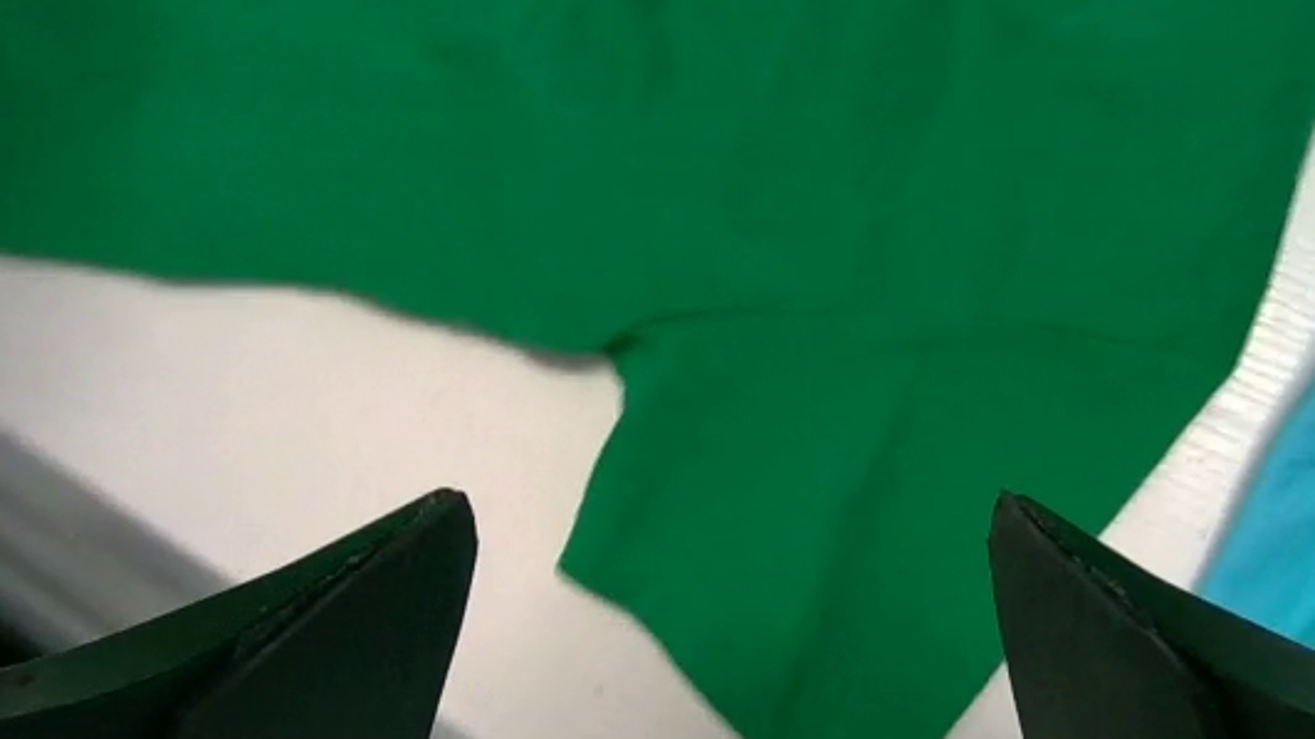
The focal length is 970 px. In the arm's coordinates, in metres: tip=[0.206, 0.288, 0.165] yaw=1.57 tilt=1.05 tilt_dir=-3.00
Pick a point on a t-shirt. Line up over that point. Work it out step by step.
T-shirt: at (883, 124)
Going straight down, the gripper lands at: (867, 533)
Error right in the picture ≈ 0.006 m
Error up in the picture ≈ 0.127 m
Picture right, in the arm's axes = (cos(yaw), sin(yaw)) = (cos(1.57), sin(1.57)) = (0.001, 1.000)
Picture up, in the arm's axes = (-sin(yaw), cos(yaw)) = (-1.000, 0.001)
Move = error right · picture right + error up · picture up = 0.006 · (0.001, 1.000) + 0.127 · (-1.000, 0.001) = (-0.127, 0.006) m
New position = tip + move = (0.206, 0.288) + (-0.127, 0.006) = (0.079, 0.294) m
Length of the move = √((-0.127)² + 0.006²) = 0.127 m
Already lined up (within 0.02 m)? 0.127 ≥ 0.02, so no
